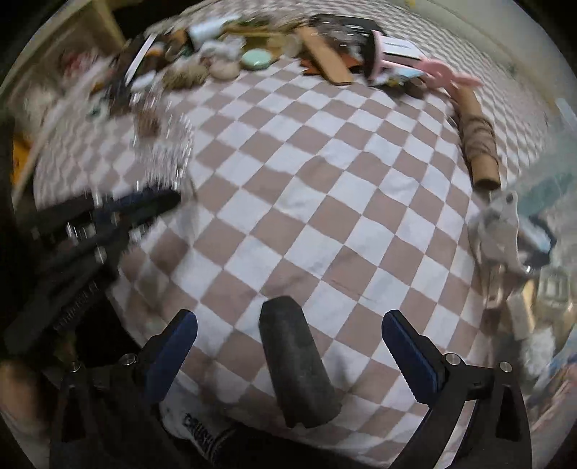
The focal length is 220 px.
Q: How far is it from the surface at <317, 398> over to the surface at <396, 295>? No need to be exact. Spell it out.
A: one hundred sixteen millimetres
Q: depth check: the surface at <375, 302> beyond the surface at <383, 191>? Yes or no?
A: no
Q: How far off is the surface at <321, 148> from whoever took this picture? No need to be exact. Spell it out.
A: two hundred thirty-one millimetres
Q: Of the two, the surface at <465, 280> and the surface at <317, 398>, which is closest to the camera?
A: the surface at <317, 398>
